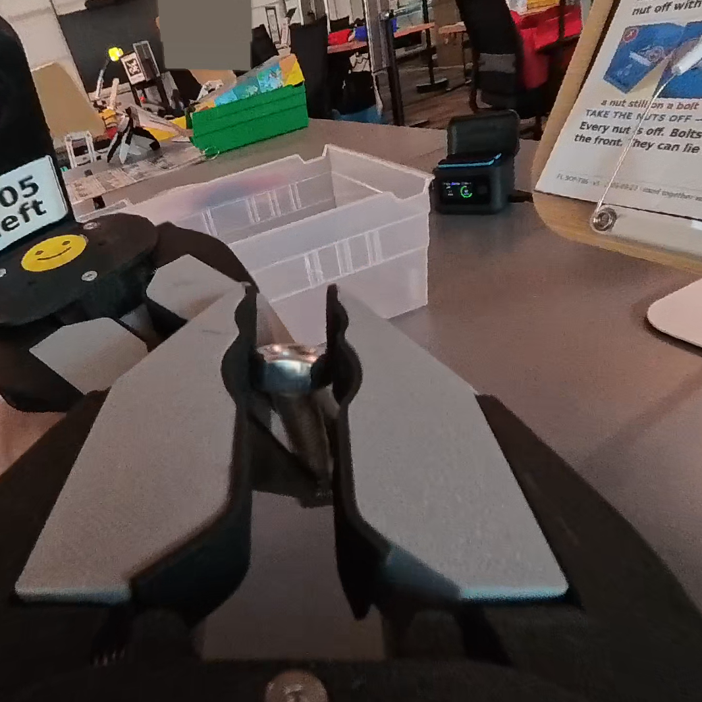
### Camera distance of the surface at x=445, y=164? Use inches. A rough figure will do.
approx. 22 in

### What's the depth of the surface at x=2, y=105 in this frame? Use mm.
approx. 161 mm

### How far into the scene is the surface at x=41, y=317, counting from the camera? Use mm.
approx. 166 mm

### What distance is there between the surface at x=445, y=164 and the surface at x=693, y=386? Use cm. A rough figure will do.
approx. 35 cm

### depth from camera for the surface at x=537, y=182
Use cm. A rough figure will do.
approx. 34 cm

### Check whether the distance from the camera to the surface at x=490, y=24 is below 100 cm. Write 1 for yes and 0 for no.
0

